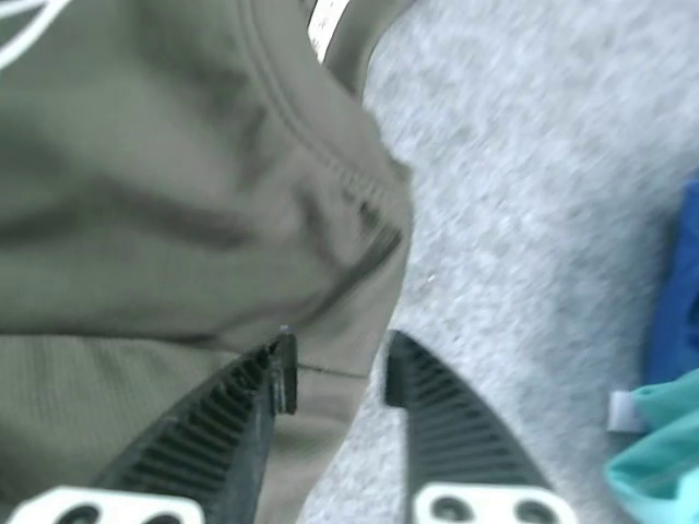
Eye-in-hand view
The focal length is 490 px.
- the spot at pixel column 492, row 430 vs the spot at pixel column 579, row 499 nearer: The spot at pixel column 492, row 430
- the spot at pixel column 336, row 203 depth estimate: 0.137 m
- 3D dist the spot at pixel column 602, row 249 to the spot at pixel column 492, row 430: 0.110 m
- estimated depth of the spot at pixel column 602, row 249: 0.174 m
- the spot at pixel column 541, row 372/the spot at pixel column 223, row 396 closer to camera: The spot at pixel column 223, row 396
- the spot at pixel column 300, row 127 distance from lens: 0.135 m
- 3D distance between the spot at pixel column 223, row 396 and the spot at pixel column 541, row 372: 0.113 m
